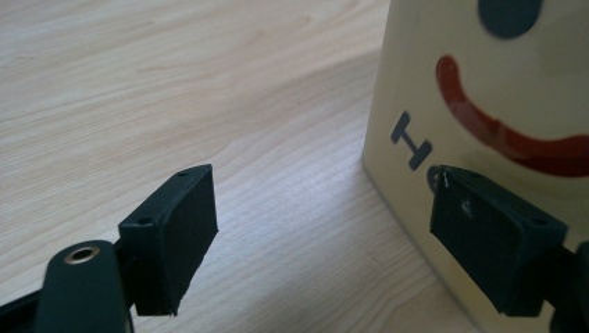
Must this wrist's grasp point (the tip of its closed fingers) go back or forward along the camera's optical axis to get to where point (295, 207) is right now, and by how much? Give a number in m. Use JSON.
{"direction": "forward", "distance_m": 0.045}

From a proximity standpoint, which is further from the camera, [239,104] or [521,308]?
[239,104]

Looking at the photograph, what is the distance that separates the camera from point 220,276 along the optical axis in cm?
14.0

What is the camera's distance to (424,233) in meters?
0.128

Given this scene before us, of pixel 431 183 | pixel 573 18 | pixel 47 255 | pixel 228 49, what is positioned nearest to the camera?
pixel 573 18

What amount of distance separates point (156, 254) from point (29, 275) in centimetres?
12.7

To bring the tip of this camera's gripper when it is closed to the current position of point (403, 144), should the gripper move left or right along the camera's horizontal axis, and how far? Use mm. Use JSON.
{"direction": "right", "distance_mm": 34}

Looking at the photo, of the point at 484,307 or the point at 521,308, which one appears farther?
the point at 484,307

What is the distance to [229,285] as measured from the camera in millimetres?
138

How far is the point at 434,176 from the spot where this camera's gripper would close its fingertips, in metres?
0.040

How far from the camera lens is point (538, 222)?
64 mm

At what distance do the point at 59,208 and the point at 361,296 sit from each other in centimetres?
16.2

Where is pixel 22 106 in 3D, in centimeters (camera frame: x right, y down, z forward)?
(-18.3, -4.1, 20.1)

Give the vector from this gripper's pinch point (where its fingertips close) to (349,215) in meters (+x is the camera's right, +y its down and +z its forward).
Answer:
(0.018, 0.018, 0.042)

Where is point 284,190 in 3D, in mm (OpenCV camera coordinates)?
(-6, 13, 164)

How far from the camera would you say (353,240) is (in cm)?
14.9

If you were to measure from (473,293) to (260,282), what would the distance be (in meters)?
0.086

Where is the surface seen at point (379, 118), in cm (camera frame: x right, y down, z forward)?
(3.8, -2.2, 13.5)

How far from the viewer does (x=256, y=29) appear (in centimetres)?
24.2

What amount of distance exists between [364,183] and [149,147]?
0.128m

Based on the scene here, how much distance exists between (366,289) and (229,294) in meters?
0.062

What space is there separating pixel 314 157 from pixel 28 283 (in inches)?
6.01

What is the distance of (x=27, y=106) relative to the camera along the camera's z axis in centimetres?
20.1

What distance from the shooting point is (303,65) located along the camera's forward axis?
0.716 ft

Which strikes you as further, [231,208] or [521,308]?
[231,208]

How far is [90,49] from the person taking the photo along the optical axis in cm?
23.2

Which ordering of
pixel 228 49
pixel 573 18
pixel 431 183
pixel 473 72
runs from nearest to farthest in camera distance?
pixel 573 18
pixel 473 72
pixel 431 183
pixel 228 49
